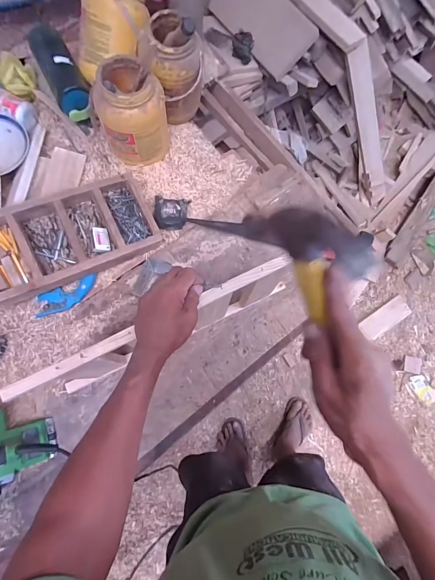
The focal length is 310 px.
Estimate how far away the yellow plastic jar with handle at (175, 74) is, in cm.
76.8
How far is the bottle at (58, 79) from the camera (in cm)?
78.4
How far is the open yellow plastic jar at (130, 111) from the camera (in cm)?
73.3
